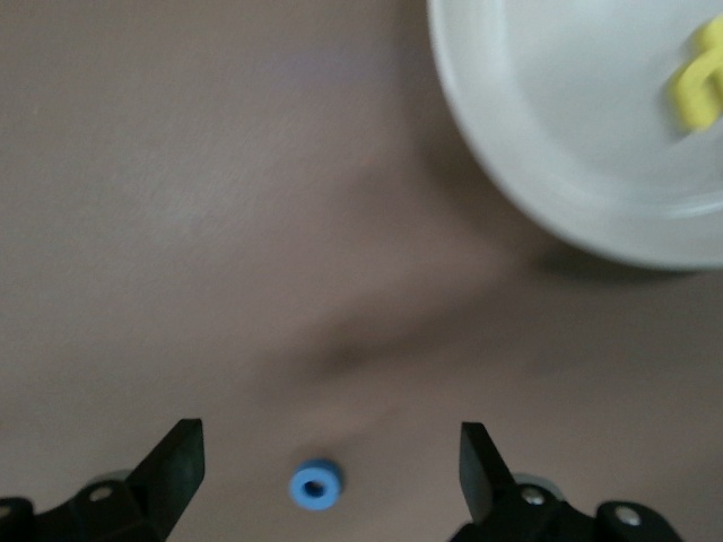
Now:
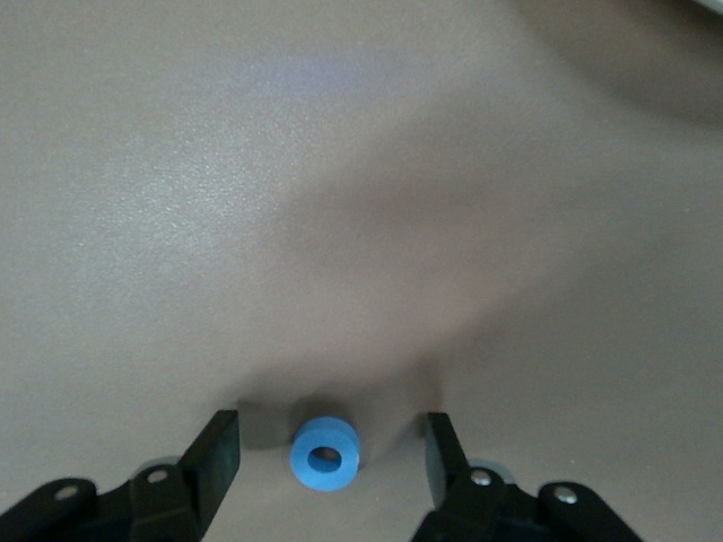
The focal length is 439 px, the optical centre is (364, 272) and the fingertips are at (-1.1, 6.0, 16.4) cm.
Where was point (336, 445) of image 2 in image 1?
[321, 480]
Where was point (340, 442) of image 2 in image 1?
[325, 478]
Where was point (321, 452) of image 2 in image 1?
[311, 484]
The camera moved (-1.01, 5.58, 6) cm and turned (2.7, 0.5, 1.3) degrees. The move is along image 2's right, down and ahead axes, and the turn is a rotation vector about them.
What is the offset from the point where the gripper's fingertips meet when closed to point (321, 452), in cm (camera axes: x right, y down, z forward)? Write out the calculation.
Match in image 1: (311, 484)
Lens distortion: small
With the camera's turn undone = (311, 484) rotated by (-2.7, -0.5, -1.3) degrees = (311, 512)
Disparity in y = 512 - 452 = 60 px
Pixels from centre = 512 - 272 = 240 px
Depth = (focal length * move down - pixels from centre * move ahead) / disparity = (439 * 5.58 - 240 * 6) / 60 = (2449.62 - 1440) / 60 = 1009.62 / 60 = 16.8 cm
Right of the camera = (x - centre x) * depth / focal length = (321 - 364) * 16.8 / 439 = -1.6 cm
Down from the camera = (y - centre y) * depth / focal length = (452 - 272) * 16.8 / 439 = 6.9 cm
From the fingertips = (right, down, depth) - fingertips = (-1.6, 6.9, 16.8) - (-1.1, 6.0, 16.4) = (-0.5, 0.9, 0.4) cm
If I closed now, would that point be between the fingertips? yes
